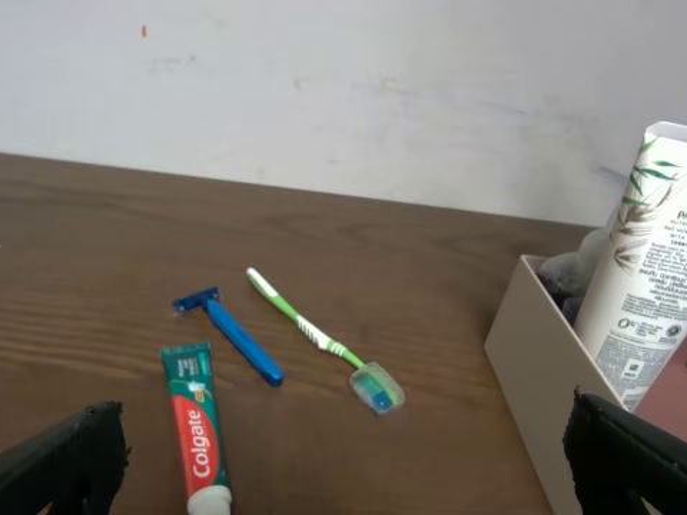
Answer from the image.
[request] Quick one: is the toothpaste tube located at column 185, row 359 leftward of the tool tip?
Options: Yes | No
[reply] Yes
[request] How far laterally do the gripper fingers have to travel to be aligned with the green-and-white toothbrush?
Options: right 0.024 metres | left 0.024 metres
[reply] right 0.024 metres
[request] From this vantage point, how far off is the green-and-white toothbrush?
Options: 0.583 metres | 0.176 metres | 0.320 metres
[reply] 0.320 metres
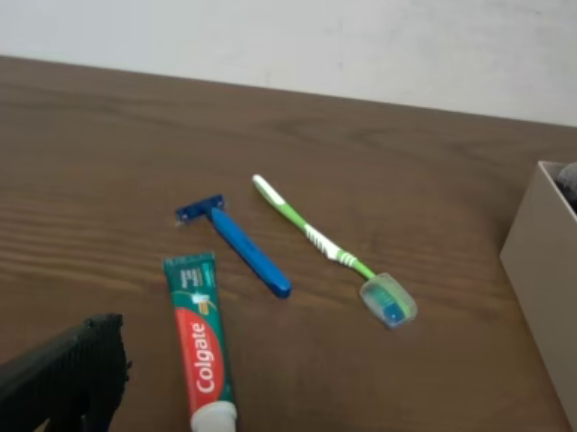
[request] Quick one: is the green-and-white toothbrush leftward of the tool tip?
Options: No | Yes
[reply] No
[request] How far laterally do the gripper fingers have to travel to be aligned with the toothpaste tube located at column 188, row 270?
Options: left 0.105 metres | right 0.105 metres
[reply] left 0.105 metres
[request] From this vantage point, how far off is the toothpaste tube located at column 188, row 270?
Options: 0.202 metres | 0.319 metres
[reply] 0.319 metres
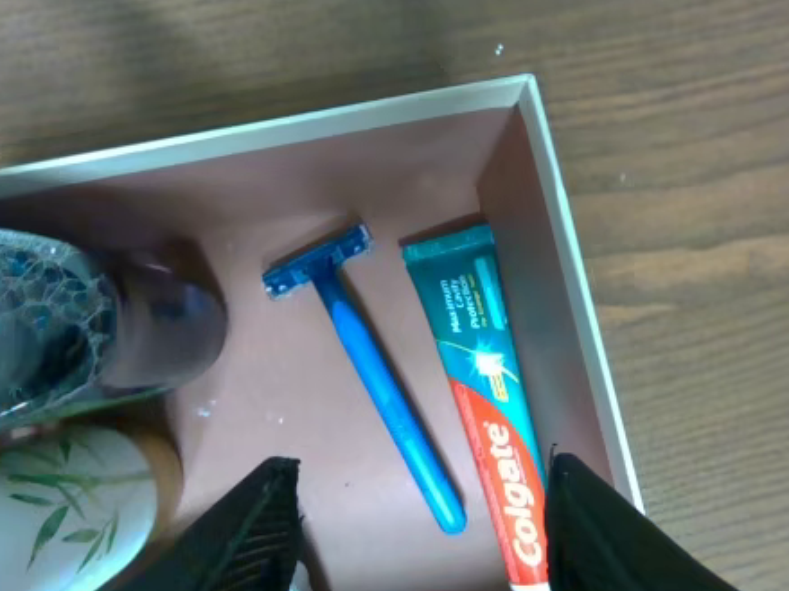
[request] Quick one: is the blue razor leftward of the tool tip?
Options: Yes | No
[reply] Yes
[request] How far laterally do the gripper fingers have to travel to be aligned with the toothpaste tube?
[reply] Right 0.015 metres
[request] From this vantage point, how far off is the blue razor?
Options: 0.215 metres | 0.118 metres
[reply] 0.215 metres
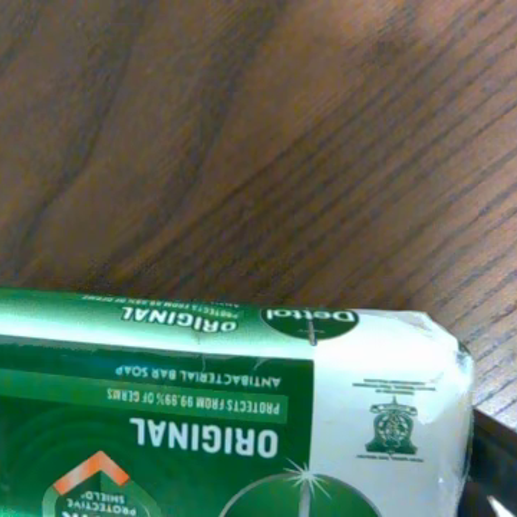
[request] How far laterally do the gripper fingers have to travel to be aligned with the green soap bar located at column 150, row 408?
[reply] Left 0.007 metres
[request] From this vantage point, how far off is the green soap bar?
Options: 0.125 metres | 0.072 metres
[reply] 0.072 metres
